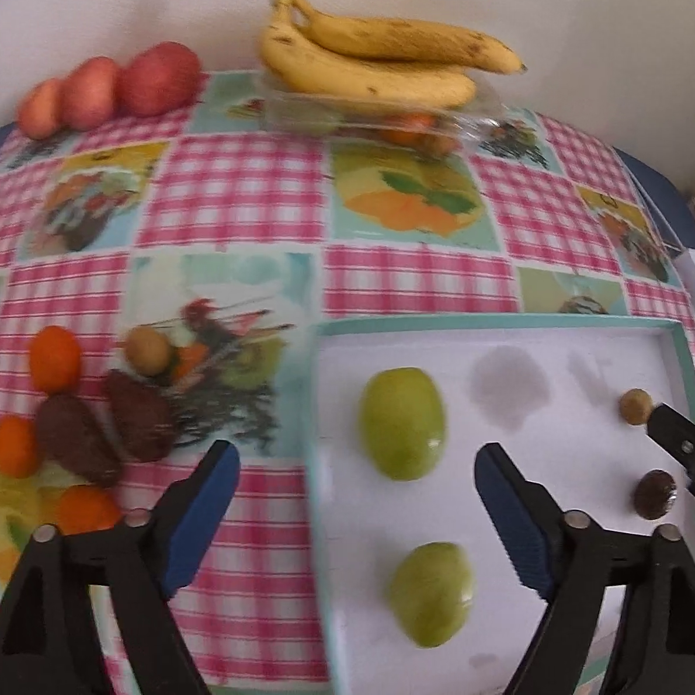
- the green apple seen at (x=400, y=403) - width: 4 centimeters
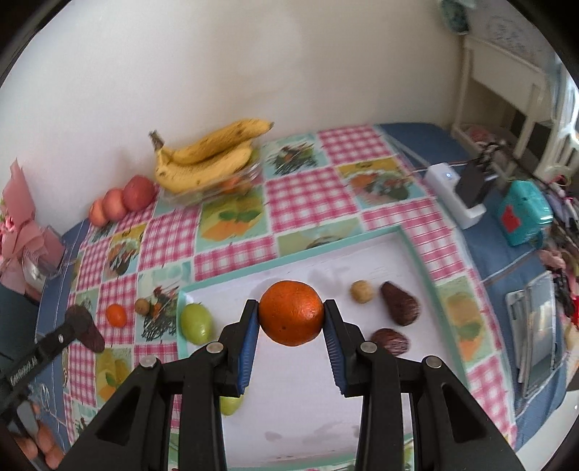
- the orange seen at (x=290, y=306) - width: 3 centimeters
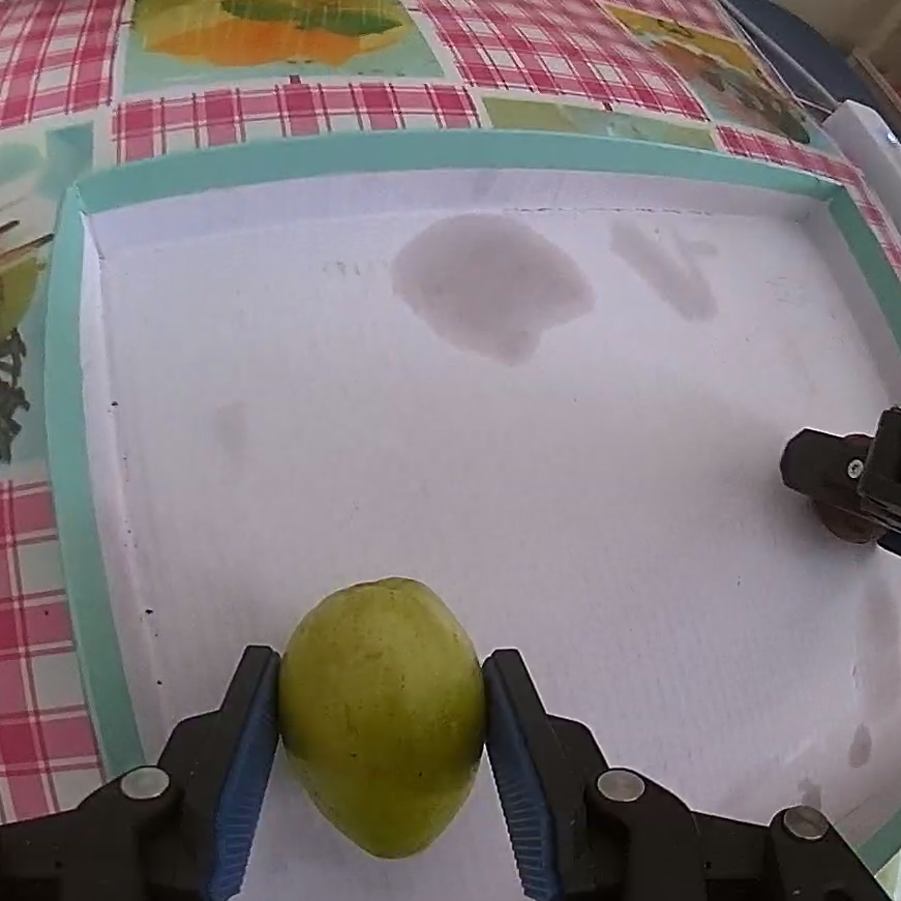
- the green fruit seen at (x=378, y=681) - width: 4 centimeters
